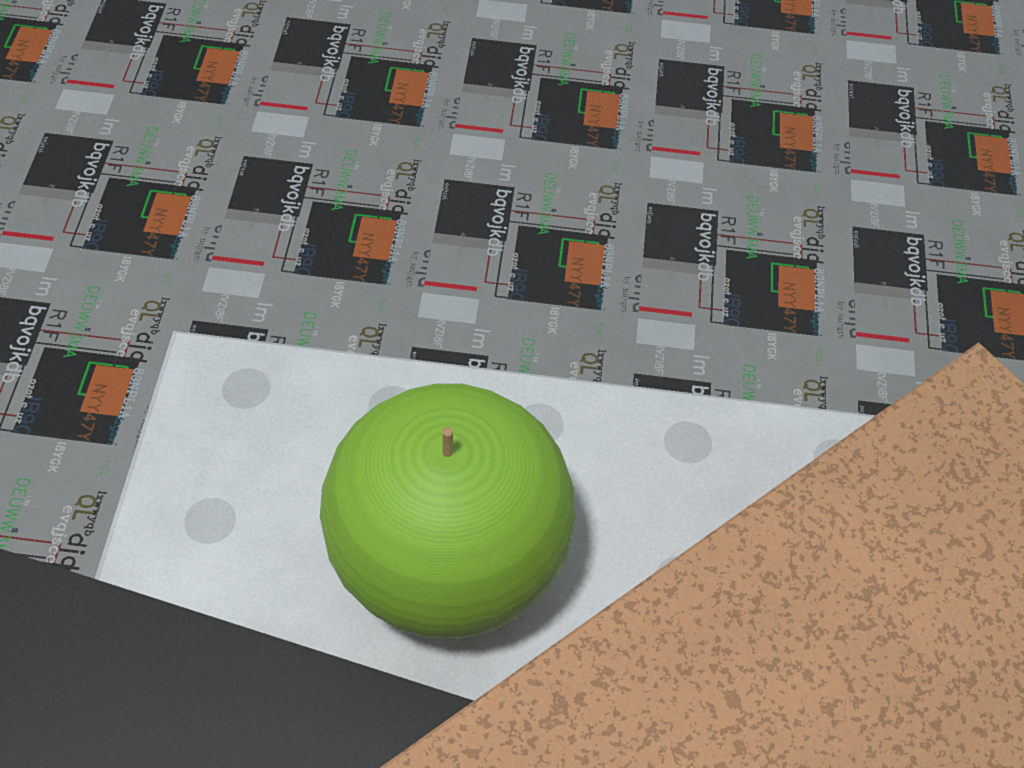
### is the spot at pixel (654, 759) behind the spot at pixel (459, 508) depth-wise
no

### Let me know the depth of the spot at pixel (584, 175). [centimetres] A rough figure will do. Digits only.
124

### If you measured straight from the spot at pixel (226, 44) to the spot at pixel (459, 508) with a ruler, what would you get (centimetres)? A rough figure will do. Digits only.
112

### camera to the spot at pixel (226, 44) distance pls
[centimetres] A rough figure will do. Digits only.
132

